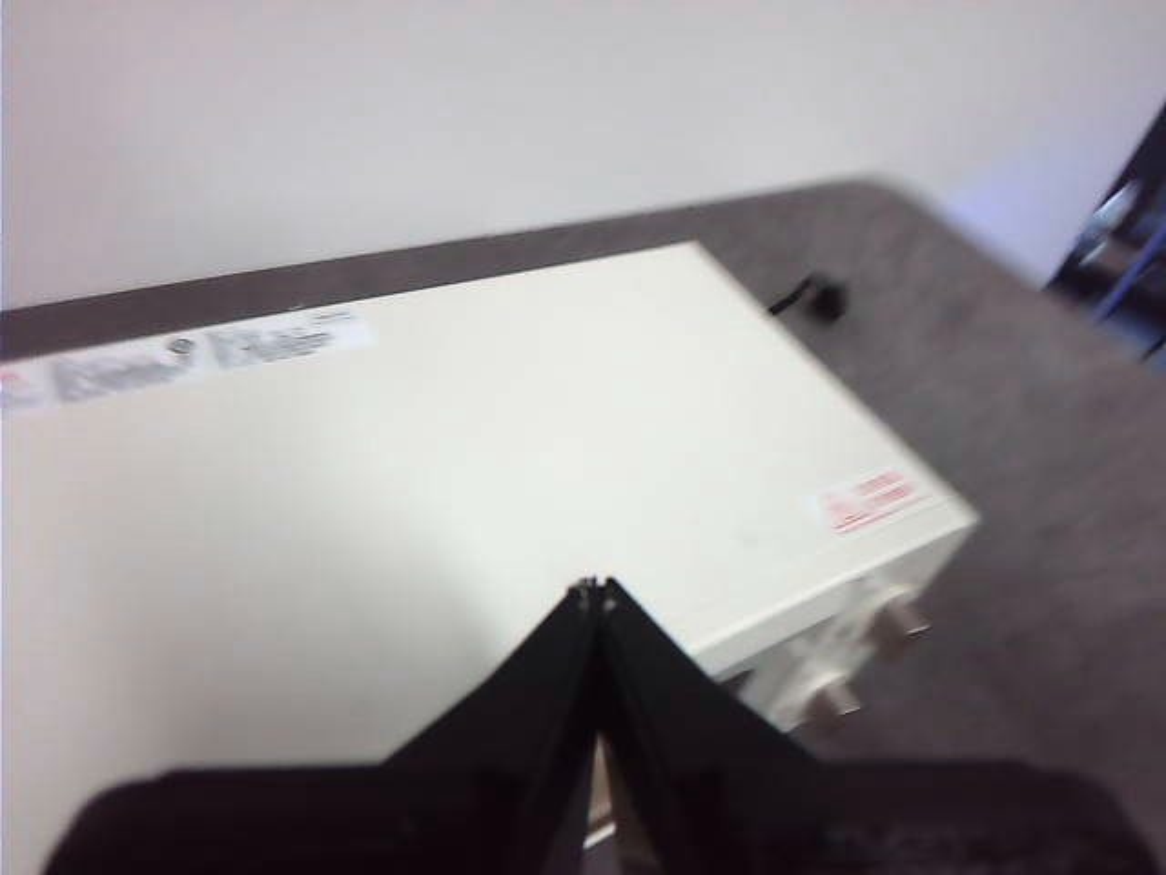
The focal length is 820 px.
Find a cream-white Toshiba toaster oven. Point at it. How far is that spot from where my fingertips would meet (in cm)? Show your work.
Where the fingertips would meet: pixel (603, 637), depth ≈ 12.3 cm
Cream-white Toshiba toaster oven: pixel (458, 458), depth ≈ 31.1 cm
Forward = object depth − fingertip depth = 31.1 − 12.3 = 18.8 cm
Right of the fingertips ≈ -5.3 cm
Down from the fingertips ≈ -2.2 cm
Total distance = √(forward² + right² + down²) = √(18.8² + (-5.3)² + (-2.2)²) = 19.7 cm
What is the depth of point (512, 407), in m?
0.335
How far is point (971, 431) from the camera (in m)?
0.700
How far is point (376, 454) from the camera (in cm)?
30.5
